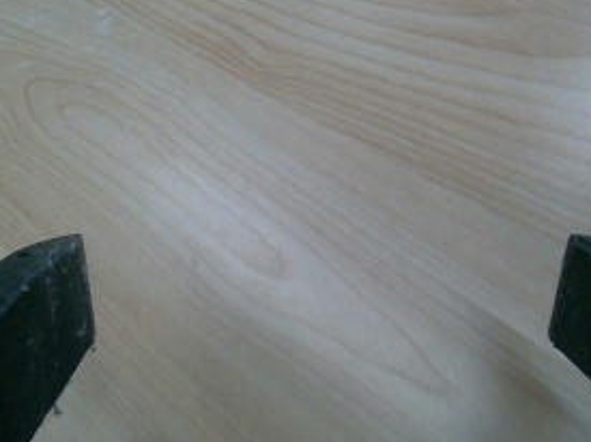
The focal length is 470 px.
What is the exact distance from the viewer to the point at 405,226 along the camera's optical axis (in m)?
0.127

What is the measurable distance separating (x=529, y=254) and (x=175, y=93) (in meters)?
0.122

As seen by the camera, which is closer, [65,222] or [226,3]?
[65,222]

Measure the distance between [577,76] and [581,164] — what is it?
0.116ft

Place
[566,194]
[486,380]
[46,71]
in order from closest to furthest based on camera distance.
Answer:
[486,380] < [566,194] < [46,71]

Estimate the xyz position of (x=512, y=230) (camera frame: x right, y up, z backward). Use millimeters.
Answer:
(57, -3, -124)

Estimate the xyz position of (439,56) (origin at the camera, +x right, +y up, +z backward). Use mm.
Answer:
(49, 56, -159)

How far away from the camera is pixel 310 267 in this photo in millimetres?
123

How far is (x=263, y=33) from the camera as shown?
174mm

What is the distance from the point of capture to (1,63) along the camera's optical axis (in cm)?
18.0

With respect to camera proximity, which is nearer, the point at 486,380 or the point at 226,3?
the point at 486,380

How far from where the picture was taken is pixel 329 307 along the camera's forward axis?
0.117 m

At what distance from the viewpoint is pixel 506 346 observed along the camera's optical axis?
0.109 metres

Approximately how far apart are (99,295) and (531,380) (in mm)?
109

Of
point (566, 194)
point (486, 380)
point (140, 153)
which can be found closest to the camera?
point (486, 380)

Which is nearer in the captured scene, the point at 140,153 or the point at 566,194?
the point at 566,194

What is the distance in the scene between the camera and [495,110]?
14.5 cm

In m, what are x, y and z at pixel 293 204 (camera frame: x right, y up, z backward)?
(-0.001, 0.005, -0.134)

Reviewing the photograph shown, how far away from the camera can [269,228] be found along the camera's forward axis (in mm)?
131

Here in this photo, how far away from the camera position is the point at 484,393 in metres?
0.104

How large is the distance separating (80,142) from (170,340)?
0.079m

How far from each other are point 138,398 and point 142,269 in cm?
3.4
